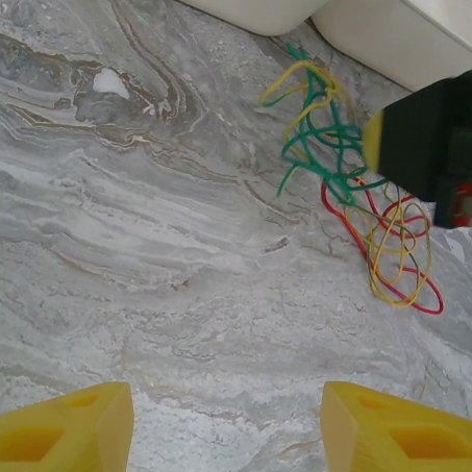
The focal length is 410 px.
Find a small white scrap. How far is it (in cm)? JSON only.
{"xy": [107, 80], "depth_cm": 24.2}
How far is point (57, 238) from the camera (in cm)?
20.7
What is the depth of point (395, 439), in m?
0.069
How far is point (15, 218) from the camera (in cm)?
19.8
